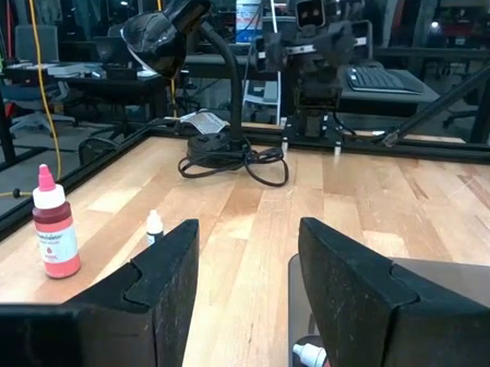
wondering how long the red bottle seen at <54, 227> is 0.118 metres
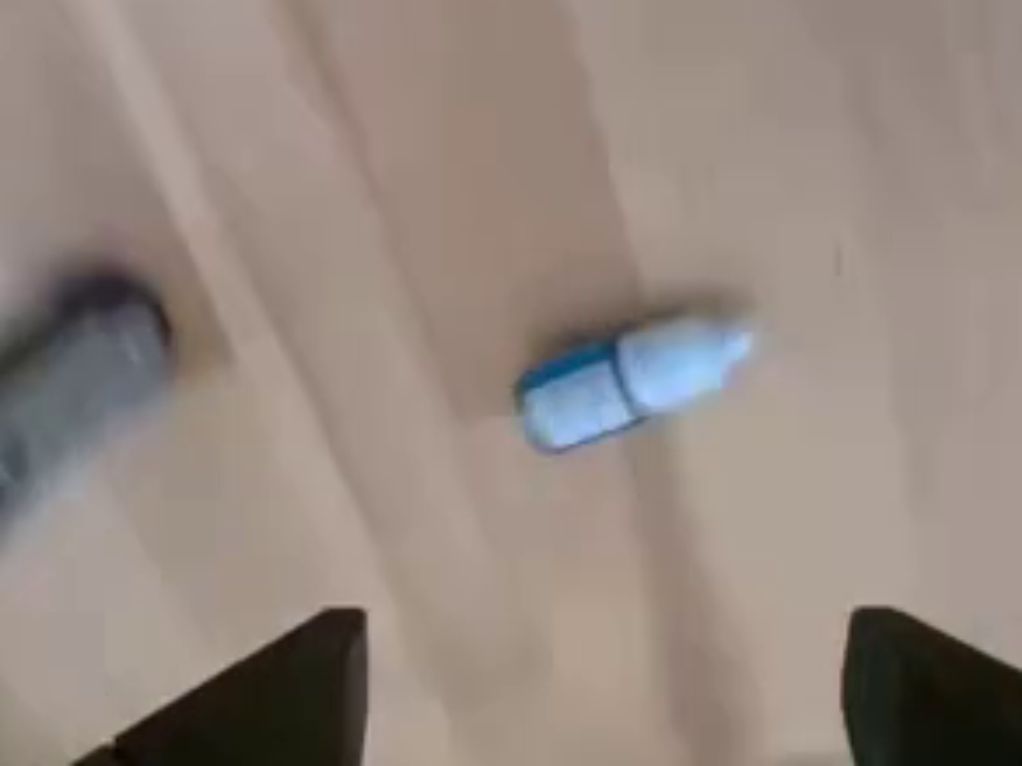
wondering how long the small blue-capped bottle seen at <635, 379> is 0.047 metres
